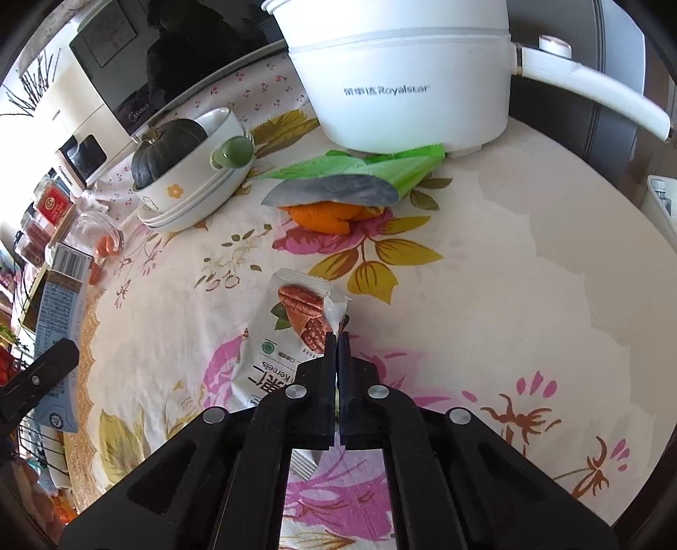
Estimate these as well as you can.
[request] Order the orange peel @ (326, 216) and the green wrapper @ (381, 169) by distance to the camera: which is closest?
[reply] The green wrapper
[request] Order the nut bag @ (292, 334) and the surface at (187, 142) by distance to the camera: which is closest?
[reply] The nut bag @ (292, 334)
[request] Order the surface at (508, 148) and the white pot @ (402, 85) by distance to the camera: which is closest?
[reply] The white pot @ (402, 85)
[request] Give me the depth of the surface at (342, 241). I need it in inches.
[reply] 7.4 in
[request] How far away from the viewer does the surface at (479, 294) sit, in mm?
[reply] 137 mm
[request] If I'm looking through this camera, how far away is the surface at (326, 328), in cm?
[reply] 13.7 cm
